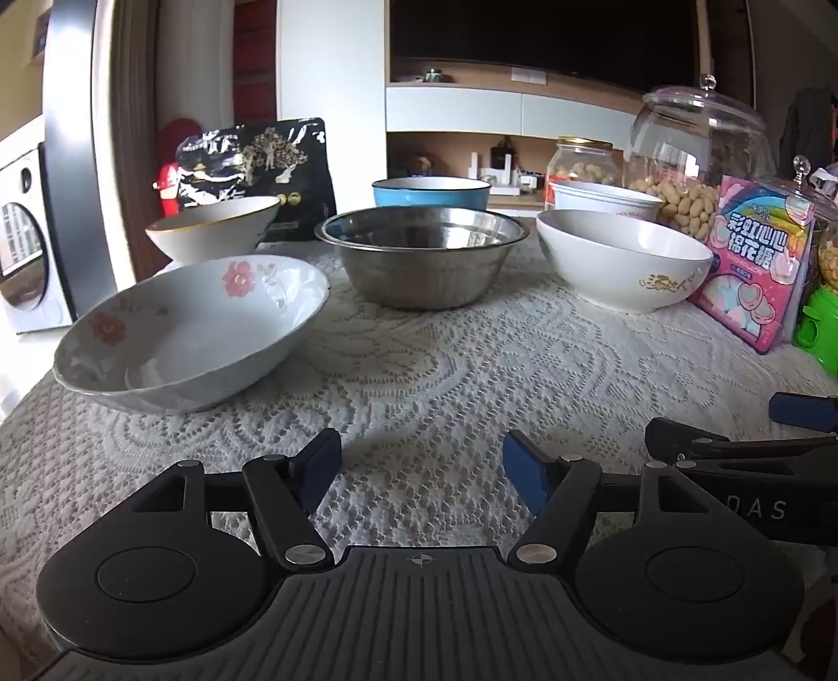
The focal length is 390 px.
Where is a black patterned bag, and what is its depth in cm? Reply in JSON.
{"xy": [262, 163], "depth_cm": 44.0}
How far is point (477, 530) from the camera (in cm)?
13.3
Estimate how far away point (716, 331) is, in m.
0.267
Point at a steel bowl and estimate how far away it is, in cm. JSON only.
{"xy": [422, 254], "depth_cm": 24.0}
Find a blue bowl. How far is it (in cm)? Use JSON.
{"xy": [432, 193], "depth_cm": 37.6}
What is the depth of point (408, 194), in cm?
38.2
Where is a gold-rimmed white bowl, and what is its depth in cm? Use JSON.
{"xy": [215, 228], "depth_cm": 31.1}
